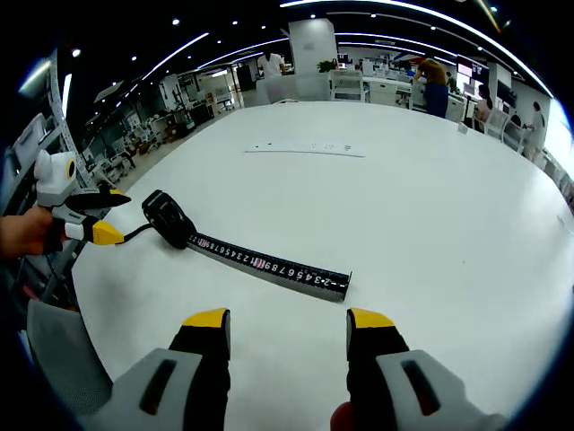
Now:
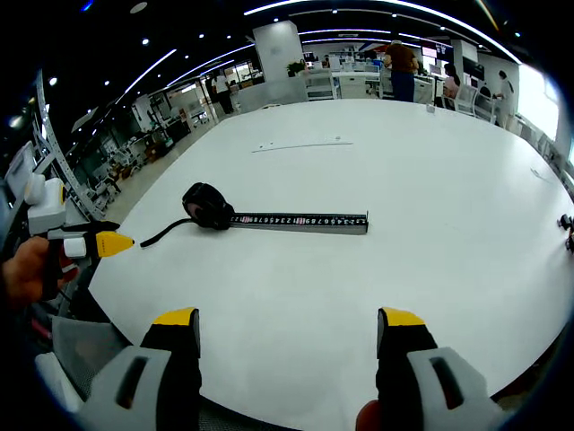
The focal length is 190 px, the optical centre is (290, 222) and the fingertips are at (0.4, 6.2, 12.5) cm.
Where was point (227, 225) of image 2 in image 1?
[184, 244]
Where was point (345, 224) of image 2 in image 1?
[316, 283]
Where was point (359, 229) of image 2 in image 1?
[333, 295]
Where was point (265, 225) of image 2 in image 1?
[219, 257]
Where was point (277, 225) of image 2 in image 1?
[231, 261]
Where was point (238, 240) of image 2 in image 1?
[191, 264]
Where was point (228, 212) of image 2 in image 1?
[187, 228]
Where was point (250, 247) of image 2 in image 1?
[201, 277]
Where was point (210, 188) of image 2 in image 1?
[167, 198]
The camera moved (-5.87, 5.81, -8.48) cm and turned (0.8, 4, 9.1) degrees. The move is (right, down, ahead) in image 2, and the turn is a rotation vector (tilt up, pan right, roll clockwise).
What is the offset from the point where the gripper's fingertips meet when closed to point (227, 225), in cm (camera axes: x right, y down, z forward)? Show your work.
Same point in image 1: (184, 244)
Lens distortion: too large to triangulate
Depth ≈ 33.2 cm
Right of the camera ≈ -11.4 cm
Down from the camera ≈ 0.7 cm
Offset = (right, down, depth) - fingertips = (-11.4, 0.7, 33.2) - (0.4, 6.2, 12.5) = (-11.8, -5.5, 20.7) cm
Between the fingers? no
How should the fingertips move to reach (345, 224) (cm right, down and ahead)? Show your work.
Same point in image 1: (316, 283)
Lens distortion: small
Without the rotation = (316, 283) rotated by (-0.8, -4, -9.1) degrees = (312, 282)
Disparity in y = 282 - 224 = 58 px
Pixels from centre = 282 - 222 = 60 px
Depth = (focal length * move down - pixels from centre * move ahead) / disparity = (190 * 5.81 - 60 * (-8.48)) / 58 = (1103.9 - (-508.8)) / 58 = 1612.7 / 58 = 27.8 cm
Right of the camera ≈ 8.3 cm
Down from the camera ≈ 0.3 cm
Offset = (right, down, depth) - fingertips = (8.3, 0.3, 27.8) - (0.4, 6.2, 12.5) = (7.9, -5.9, 15.3) cm
Between the fingers? no
